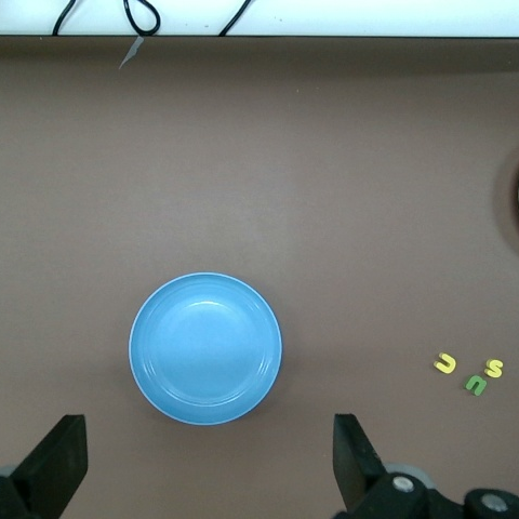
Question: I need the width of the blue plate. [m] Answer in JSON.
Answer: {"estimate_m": 0.197}

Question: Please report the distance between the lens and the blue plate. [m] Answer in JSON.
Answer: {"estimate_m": 0.558}

